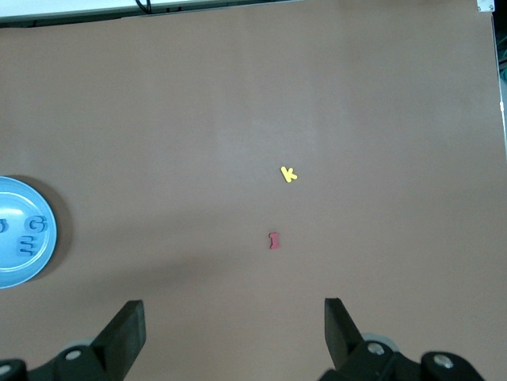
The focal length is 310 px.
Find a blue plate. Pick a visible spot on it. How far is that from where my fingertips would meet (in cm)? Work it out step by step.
Where the fingertips would meet: pixel (234, 303), depth ~ 16.4 cm
Blue plate: pixel (27, 218), depth ~ 55.3 cm
Forward = object depth - fingertip depth = 55.3 - 16.4 = 38.9 cm
Right of the fingertips ~ -40.4 cm
Down from the fingertips ~ -1.1 cm
Straight-line distance = sqrt(forward**2 + right**2 + down**2) = sqrt(38.9**2 + (-40.4)**2 + (-1.1)**2) = 56.1 cm
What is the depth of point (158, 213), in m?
0.586
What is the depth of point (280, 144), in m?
0.607
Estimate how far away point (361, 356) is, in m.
0.100
